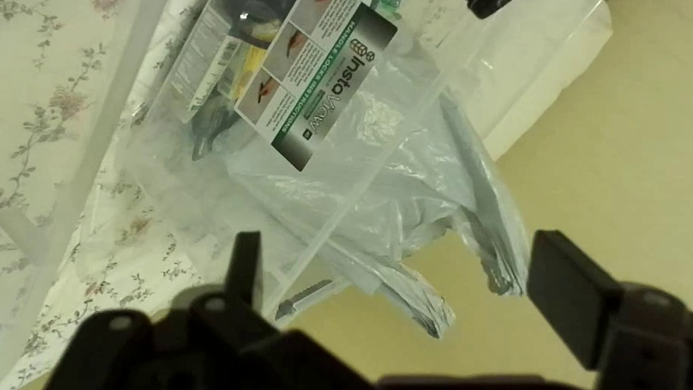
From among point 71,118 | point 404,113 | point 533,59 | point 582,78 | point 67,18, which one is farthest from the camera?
point 582,78

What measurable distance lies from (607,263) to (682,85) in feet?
1.51

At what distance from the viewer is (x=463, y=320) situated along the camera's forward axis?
158.5cm

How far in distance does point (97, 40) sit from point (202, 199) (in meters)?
0.26

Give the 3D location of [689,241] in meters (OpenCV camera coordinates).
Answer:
(0.801, 0.109, 1.377)

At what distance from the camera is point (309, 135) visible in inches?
19.64

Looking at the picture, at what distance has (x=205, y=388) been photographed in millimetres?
115

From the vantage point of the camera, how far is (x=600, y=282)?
13.4 cm

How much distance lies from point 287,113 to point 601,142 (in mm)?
1145

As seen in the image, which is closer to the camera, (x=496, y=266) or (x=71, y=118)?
(x=71, y=118)

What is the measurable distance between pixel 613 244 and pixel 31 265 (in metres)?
1.33

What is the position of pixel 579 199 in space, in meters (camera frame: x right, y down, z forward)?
(0.593, 0.010, 1.475)

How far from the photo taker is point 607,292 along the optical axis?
132 millimetres

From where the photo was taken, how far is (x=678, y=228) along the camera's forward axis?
1381 mm

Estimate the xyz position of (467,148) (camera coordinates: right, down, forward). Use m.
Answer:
(0.145, -0.057, 0.681)

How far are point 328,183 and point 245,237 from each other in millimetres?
539

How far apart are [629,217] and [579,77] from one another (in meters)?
0.37

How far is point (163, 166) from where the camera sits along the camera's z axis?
68.0 centimetres

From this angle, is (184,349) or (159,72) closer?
(184,349)

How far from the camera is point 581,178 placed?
1461mm

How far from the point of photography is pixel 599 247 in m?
1.47

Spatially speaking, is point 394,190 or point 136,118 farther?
point 394,190

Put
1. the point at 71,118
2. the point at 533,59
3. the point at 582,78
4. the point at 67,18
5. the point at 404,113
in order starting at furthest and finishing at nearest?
1. the point at 582,78
2. the point at 533,59
3. the point at 404,113
4. the point at 71,118
5. the point at 67,18
